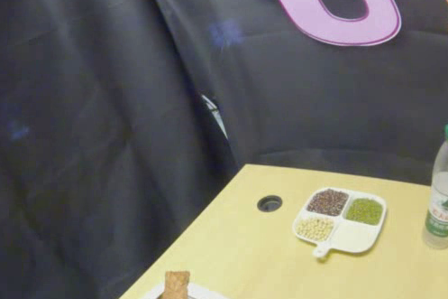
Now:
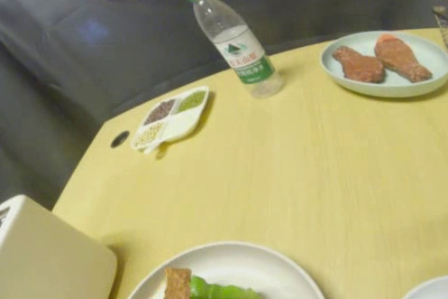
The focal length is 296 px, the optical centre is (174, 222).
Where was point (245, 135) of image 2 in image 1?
[408, 281]
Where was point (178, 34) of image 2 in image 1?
[368, 113]
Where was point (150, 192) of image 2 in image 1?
out of view
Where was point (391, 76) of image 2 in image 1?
out of view
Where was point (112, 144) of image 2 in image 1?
[259, 205]
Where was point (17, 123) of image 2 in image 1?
[157, 125]
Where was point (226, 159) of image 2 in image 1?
out of view
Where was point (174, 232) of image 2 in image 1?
out of view
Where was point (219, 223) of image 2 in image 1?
out of view
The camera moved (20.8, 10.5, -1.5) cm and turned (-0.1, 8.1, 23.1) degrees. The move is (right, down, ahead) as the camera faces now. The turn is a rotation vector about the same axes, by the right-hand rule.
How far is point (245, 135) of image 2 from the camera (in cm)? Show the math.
Same point in image 1: (408, 281)
Lens distortion: too large to triangulate
Depth by eye ≈ 38.6 cm
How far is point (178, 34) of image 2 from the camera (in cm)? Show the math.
Same point in image 1: (368, 113)
Lens distortion: too large to triangulate
Depth by eye ≈ 58.2 cm
